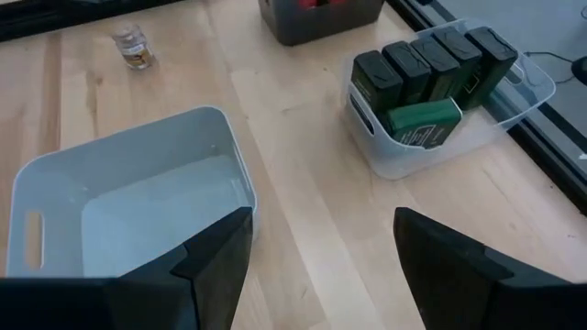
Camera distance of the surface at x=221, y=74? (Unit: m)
Around 0.432 m.
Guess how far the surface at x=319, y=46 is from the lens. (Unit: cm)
Around 45.8 cm.
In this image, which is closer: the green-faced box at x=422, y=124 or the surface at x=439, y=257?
The surface at x=439, y=257.
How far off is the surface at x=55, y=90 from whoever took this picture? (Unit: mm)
Around 423 mm.
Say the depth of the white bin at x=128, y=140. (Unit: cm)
Around 29.4 cm.
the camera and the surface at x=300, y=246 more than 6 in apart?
Yes.
